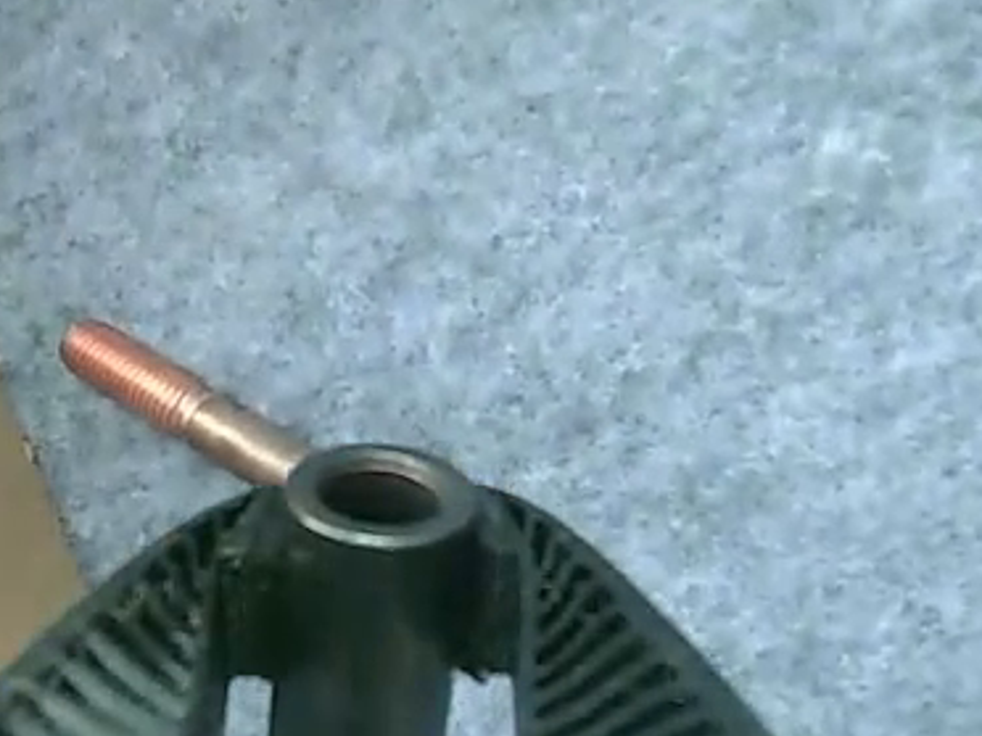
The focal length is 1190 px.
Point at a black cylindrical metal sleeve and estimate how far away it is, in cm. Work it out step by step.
Pixel: (341, 613)
Edges: (285, 636), (456, 646)
Apparent size = √((456 - 285)² + (646 - 636)²) = 171 px
Physical size ≈ 1.6 cm
Distance from the camera = focal length × physical size / apparent size = 1190 × 1.6 / 171 = 11.1 cm
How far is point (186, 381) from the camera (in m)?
0.185
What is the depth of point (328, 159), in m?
0.187
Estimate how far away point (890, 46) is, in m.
0.159
